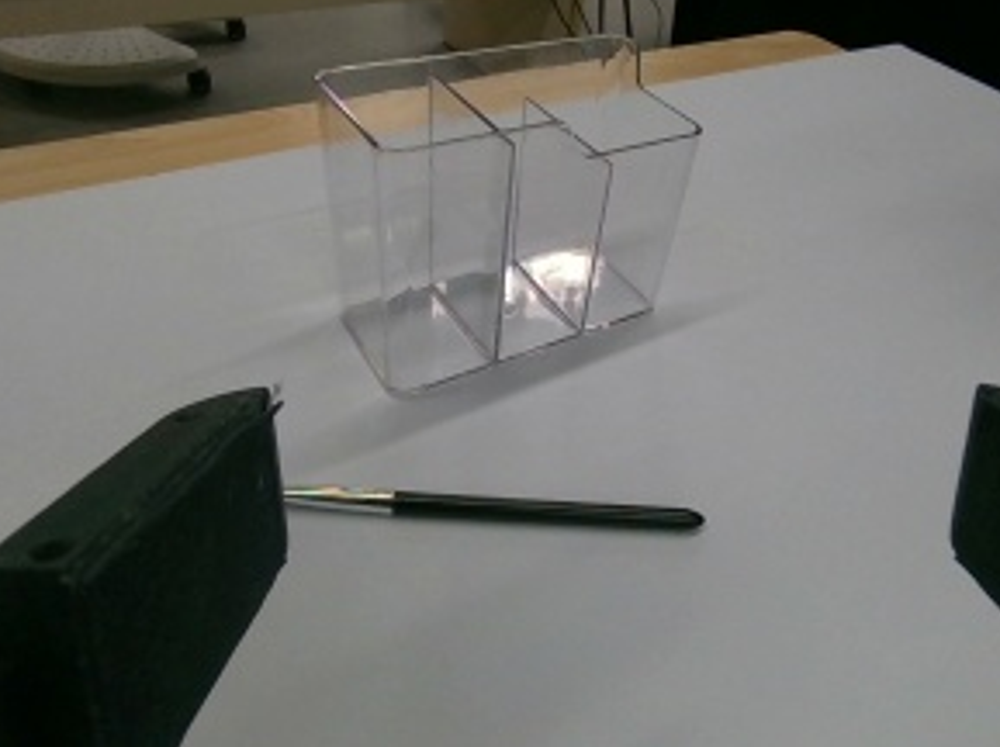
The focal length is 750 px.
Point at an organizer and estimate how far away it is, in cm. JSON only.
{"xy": [506, 150], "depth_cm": 23.2}
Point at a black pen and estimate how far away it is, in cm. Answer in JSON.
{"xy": [403, 503], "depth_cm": 24.3}
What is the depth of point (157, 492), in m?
0.068
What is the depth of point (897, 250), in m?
0.394
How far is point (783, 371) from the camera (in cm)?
31.4
